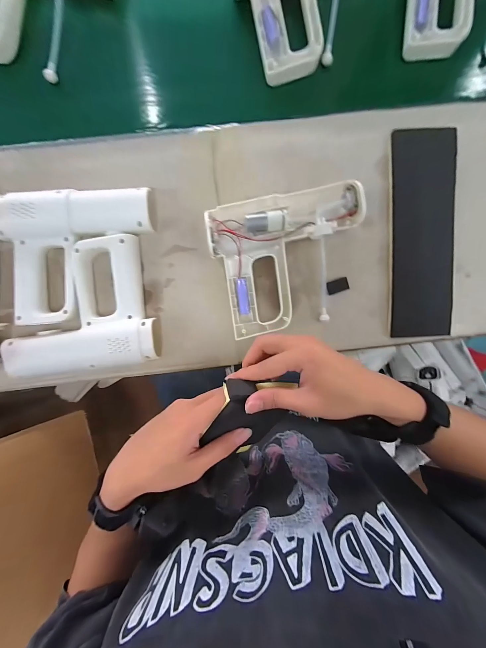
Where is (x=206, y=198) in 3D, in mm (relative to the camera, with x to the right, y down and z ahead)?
(-53, -182, 375)

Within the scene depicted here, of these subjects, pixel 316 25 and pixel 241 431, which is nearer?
pixel 241 431

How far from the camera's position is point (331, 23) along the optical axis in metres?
0.36

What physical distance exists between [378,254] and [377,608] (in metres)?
0.37

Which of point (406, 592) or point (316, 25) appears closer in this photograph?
point (406, 592)

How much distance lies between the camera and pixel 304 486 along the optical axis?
28.8 centimetres

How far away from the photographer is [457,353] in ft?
2.59

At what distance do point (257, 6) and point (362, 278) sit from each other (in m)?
0.39

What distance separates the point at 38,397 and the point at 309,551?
548mm

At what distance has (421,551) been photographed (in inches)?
7.87

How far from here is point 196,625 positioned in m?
0.18

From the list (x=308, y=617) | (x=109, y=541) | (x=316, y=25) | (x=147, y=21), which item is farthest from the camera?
(x=147, y=21)

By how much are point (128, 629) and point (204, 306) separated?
1.072 ft

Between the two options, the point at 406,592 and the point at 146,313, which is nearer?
the point at 406,592

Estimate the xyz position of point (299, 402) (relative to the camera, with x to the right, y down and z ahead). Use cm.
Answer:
(5.4, 7.5, 24.6)

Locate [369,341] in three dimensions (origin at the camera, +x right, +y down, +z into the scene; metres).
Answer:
(0.195, 0.027, 0.400)

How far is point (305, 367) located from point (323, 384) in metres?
0.02

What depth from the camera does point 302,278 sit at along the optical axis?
0.39 m

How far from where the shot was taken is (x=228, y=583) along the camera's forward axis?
20.8 cm

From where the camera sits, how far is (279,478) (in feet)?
0.98

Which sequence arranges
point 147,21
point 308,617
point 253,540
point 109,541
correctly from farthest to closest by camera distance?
point 147,21
point 109,541
point 253,540
point 308,617

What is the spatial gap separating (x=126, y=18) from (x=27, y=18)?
137 millimetres

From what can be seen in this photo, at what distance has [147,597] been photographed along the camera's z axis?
0.701 ft
